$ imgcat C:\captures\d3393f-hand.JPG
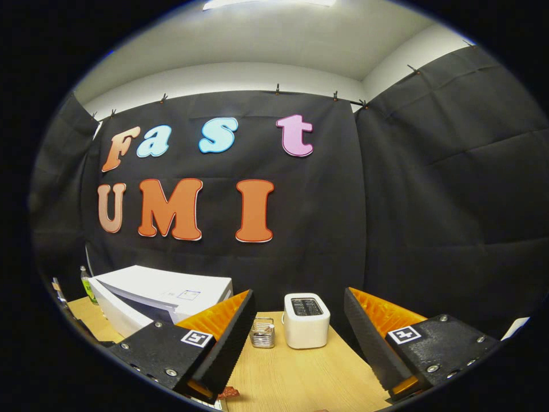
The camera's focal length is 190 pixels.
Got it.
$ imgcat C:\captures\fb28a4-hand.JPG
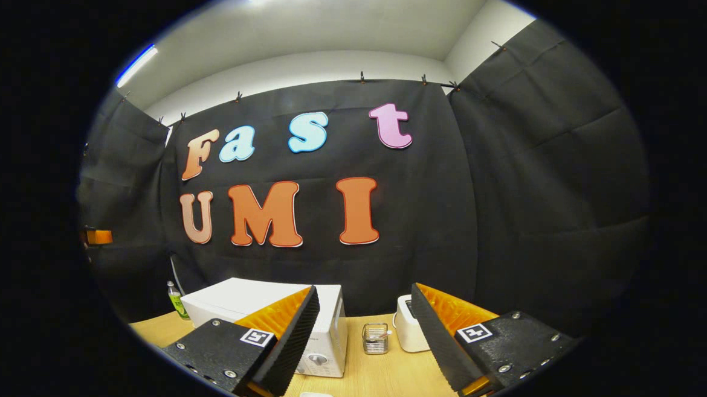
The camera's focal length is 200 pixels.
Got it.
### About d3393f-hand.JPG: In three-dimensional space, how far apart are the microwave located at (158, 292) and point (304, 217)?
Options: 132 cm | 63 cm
63 cm

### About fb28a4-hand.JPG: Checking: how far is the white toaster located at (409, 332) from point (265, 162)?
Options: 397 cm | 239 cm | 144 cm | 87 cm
87 cm

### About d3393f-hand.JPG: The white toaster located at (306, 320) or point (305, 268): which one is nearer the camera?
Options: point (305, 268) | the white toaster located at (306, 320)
the white toaster located at (306, 320)

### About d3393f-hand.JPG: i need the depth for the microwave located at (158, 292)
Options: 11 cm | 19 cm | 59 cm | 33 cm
33 cm

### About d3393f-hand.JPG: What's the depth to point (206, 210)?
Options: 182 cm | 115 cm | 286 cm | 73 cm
73 cm

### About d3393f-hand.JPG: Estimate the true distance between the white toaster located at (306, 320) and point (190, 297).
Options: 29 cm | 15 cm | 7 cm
29 cm

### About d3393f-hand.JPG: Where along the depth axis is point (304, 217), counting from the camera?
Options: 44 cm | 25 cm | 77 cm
77 cm

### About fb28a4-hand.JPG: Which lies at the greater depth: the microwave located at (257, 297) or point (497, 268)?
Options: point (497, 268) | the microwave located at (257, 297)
point (497, 268)

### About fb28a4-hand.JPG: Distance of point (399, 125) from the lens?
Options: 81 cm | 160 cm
81 cm

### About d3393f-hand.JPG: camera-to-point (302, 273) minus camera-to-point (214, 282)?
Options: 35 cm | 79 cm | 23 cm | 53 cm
23 cm

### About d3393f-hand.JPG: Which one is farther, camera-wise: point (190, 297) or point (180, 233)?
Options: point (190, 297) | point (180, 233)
point (180, 233)

